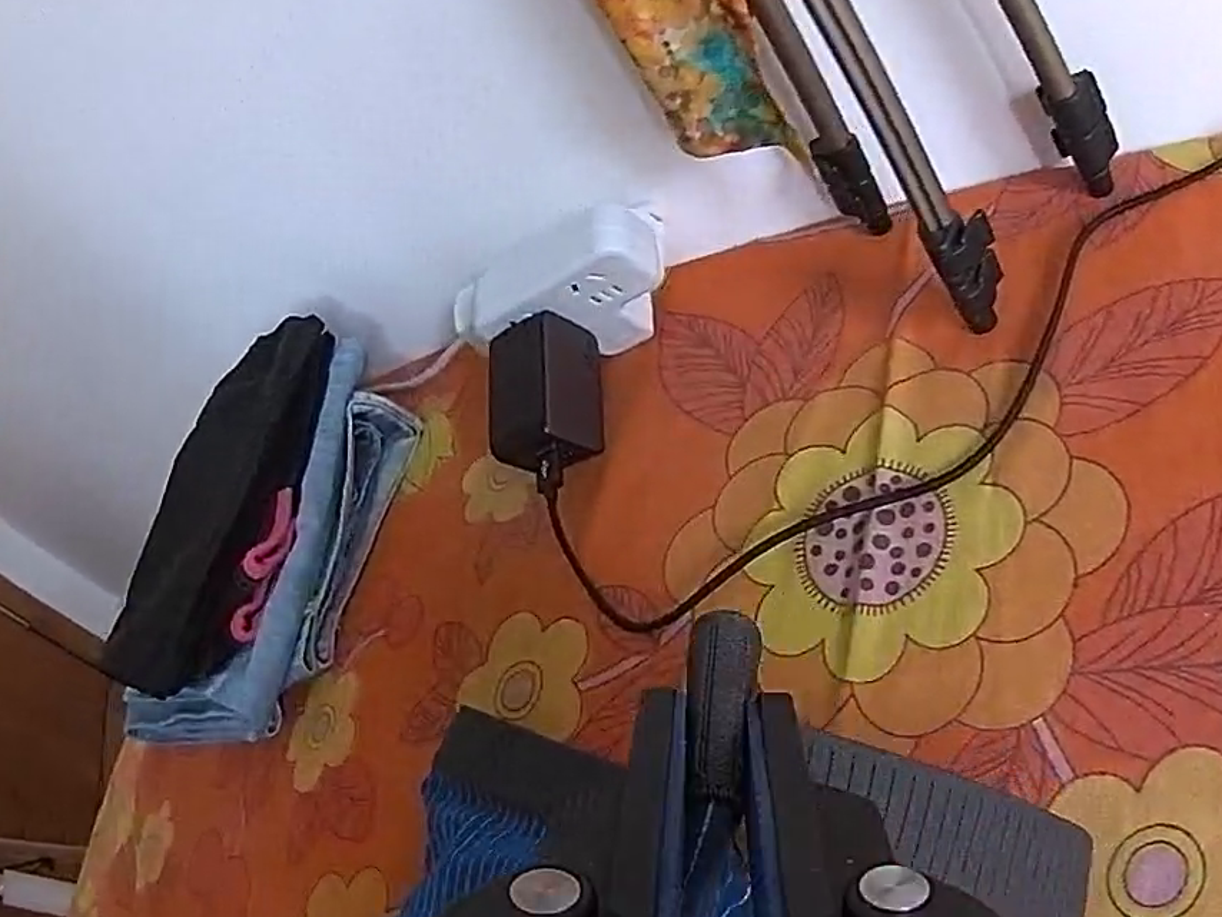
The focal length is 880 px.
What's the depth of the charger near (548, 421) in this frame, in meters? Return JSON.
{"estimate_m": 0.378}

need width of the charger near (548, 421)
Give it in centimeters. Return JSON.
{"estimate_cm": 5.2}

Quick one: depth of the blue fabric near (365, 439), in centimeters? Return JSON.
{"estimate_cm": 50.8}

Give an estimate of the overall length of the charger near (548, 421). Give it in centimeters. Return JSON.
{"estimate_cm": 8.2}

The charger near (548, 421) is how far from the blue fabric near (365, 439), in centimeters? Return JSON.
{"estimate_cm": 18.9}

